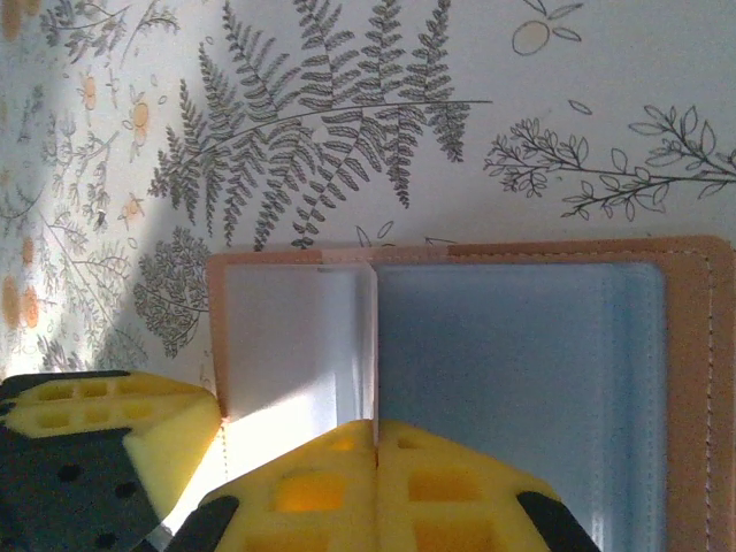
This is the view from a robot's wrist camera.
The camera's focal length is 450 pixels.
As far as I can tell, point (643,316) is 89 mm from the camera.
Point (112,367) appears at a camera distance of 239 mm.
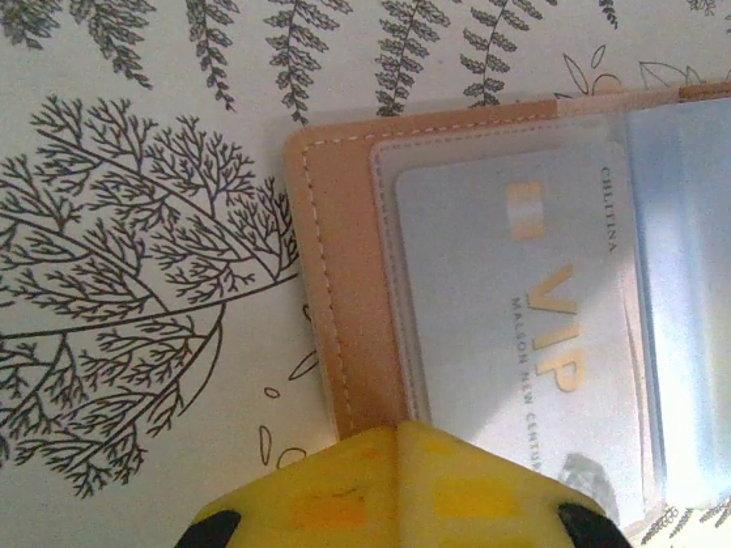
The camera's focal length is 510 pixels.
As far as I can tell, point (250,25) is 85 mm from the camera.
Point (165,17) appears at a camera distance of 81 mm.
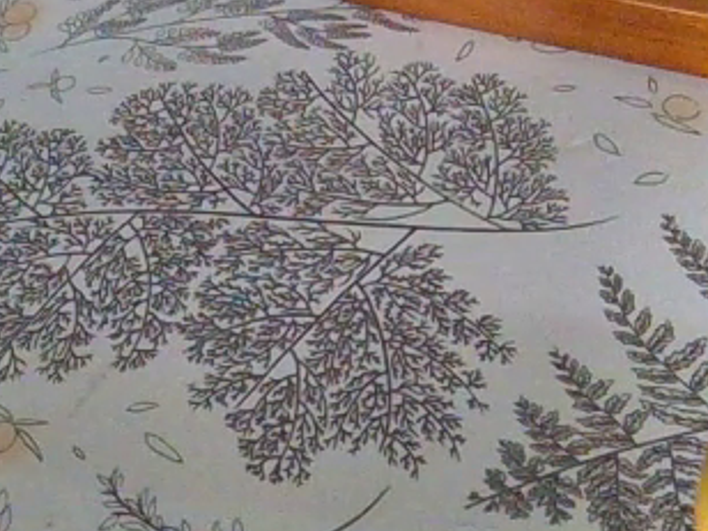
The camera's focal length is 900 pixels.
As far as I can tell, point (233,451) is 167 mm from the camera.
Point (125,267) appears at a camera distance of 191 mm.
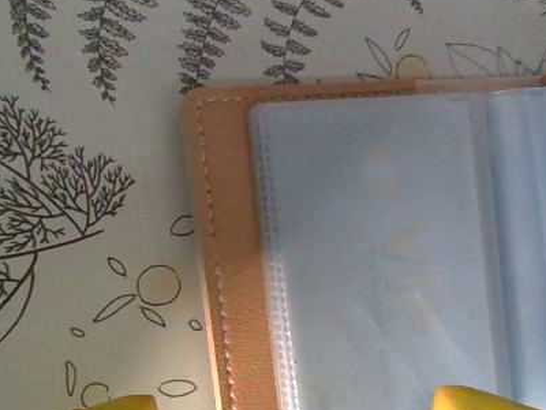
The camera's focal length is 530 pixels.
As far as I can tell, point (101,168) is 110 mm from the camera.
Point (436,135) appears at a camera distance of 125 mm.
